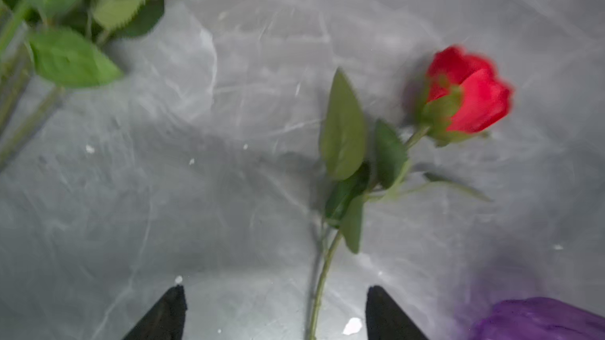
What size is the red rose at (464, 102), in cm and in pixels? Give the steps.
True size ≈ 6.0 cm
Endpoints: (434, 56), (482, 130)
Size in the image = √((482 − 434)² + (130 − 56)²) = 88 px
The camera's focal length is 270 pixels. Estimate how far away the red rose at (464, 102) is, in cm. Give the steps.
Depth = focal length × true size ÷ size in the image = 270 × 6.0 ÷ 88 = 18.4 cm
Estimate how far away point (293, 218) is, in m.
0.190
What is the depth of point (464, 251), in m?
0.198
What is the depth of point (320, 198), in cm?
19.6
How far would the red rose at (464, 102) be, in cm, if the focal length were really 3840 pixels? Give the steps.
Depth = focal length × true size ÷ size in the image = 3840 × 6.0 ÷ 88 = 261.8 cm
